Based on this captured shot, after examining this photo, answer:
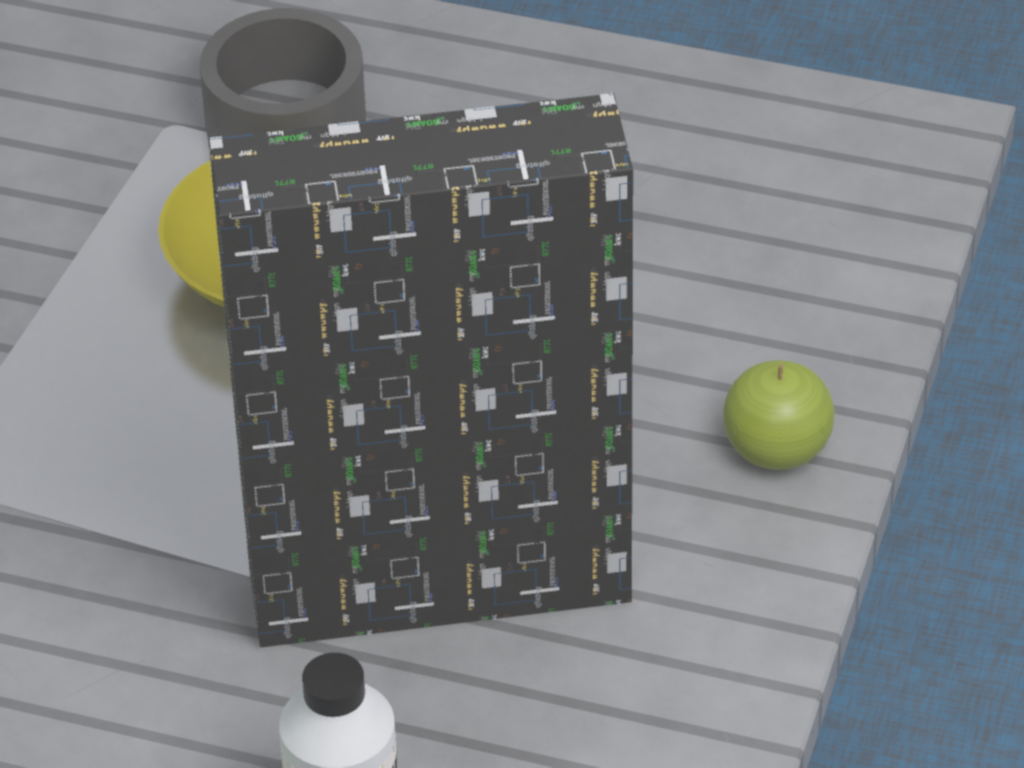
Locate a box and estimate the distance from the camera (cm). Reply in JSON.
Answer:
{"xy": [431, 365], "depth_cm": 200.2}

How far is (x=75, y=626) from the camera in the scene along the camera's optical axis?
214.5 cm

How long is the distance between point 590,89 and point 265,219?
55.3 cm

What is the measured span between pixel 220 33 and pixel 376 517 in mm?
442

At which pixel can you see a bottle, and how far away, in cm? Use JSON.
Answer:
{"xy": [337, 719], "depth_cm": 196.7}

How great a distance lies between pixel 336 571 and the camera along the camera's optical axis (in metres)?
2.10

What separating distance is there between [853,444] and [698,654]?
0.571 feet

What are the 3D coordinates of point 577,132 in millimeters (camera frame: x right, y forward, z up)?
(31, 1948, 120)

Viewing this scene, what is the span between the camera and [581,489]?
6.826 ft

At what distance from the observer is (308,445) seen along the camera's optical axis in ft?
6.66

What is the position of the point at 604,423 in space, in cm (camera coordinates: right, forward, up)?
(4.6, 204.9, -2.0)

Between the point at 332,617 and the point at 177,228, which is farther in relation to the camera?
the point at 177,228

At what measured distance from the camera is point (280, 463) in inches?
80.13

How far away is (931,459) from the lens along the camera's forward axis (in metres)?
3.08

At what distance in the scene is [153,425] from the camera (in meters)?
2.25

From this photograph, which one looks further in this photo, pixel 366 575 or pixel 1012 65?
pixel 1012 65

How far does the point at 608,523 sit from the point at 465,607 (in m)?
0.09

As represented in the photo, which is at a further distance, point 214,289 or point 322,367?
point 214,289

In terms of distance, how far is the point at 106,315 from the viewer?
2308 mm
